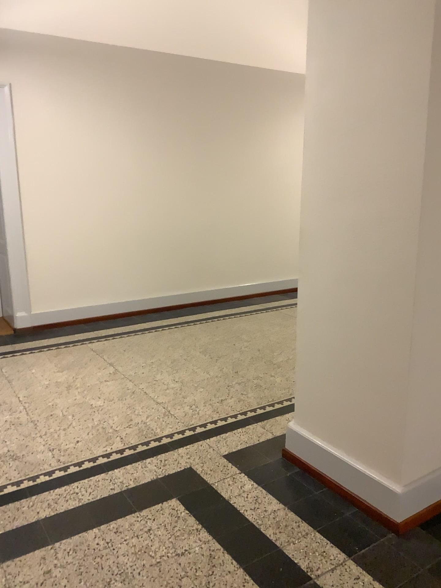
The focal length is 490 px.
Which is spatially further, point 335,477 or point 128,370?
point 128,370

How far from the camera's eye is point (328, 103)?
2.27 metres

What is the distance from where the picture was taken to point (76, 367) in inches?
163

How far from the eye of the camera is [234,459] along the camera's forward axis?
9.01 feet

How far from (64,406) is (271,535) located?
1833mm

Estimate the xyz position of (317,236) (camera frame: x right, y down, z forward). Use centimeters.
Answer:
(48, -25, 240)

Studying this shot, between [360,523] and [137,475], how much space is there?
114 centimetres

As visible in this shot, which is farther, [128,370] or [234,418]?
[128,370]

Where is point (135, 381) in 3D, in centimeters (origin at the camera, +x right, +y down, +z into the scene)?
(-66, 74, 387)

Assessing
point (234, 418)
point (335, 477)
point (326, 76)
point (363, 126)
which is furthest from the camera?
point (234, 418)

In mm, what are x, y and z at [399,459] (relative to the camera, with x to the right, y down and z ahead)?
(800, 763, 2176)

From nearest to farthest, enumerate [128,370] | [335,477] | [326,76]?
[326,76]
[335,477]
[128,370]

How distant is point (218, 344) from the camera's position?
480 cm

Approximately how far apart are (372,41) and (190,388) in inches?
103

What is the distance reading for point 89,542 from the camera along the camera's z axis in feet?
6.89

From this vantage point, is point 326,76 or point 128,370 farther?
point 128,370

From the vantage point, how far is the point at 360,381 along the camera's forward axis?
2277mm

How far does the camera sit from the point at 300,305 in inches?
100

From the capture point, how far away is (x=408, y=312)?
6.56 feet

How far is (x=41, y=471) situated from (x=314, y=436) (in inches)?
57.9

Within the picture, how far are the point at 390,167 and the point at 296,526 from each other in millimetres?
1610

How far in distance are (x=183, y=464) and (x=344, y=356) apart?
1.09 meters

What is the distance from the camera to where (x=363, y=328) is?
87.8 inches
